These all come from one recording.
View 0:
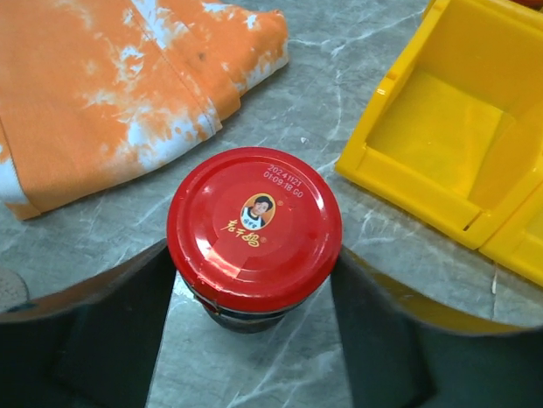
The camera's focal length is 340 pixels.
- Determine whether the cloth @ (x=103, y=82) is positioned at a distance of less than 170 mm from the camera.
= No.
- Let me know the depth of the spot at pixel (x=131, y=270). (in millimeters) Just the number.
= 104
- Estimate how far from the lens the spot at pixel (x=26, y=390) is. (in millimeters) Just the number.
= 60
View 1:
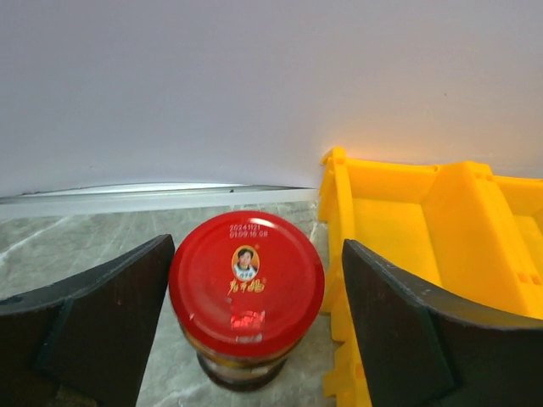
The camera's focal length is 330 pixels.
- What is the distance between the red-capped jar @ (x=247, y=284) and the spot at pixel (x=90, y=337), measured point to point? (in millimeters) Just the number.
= 62
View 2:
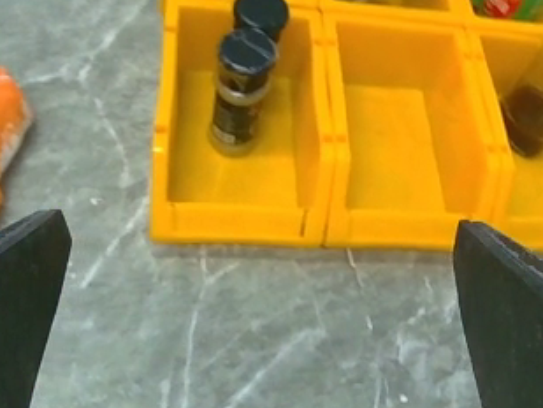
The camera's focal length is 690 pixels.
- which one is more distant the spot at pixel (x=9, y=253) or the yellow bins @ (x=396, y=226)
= yellow bins @ (x=396, y=226)
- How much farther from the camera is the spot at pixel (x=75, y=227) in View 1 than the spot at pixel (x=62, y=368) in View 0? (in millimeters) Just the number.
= 228
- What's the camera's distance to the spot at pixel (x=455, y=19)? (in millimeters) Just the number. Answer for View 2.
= 542
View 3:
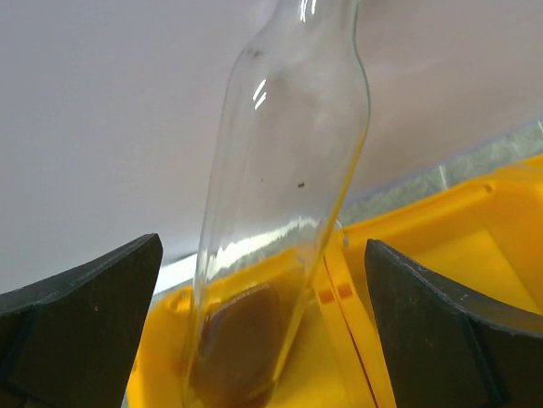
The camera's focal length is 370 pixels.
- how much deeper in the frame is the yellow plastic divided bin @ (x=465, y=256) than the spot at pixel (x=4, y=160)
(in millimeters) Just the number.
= 52
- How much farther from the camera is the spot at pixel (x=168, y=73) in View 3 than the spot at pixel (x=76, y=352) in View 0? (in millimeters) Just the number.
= 105
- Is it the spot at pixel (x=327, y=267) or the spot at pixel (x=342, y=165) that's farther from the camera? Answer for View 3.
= spot at pixel (x=342, y=165)
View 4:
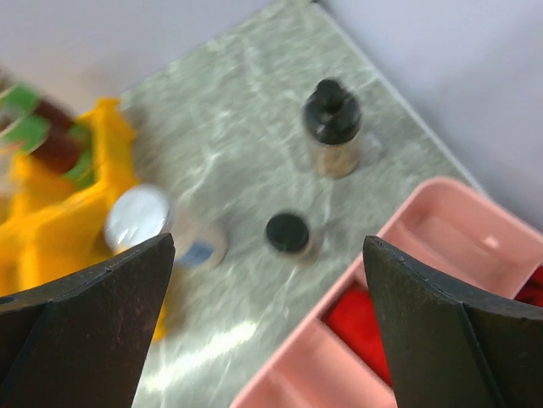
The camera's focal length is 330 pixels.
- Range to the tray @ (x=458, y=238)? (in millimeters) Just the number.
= 324
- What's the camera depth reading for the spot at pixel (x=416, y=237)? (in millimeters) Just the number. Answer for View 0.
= 276
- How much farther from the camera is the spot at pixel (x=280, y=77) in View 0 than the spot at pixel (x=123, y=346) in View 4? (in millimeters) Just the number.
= 228
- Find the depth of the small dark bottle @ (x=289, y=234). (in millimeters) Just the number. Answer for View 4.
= 301
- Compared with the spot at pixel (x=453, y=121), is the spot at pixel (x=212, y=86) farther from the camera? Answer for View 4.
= Yes.
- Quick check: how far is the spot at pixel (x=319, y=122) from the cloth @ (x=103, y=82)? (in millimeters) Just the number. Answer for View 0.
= 187
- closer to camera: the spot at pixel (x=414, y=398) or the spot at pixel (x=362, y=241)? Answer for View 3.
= spot at pixel (x=414, y=398)
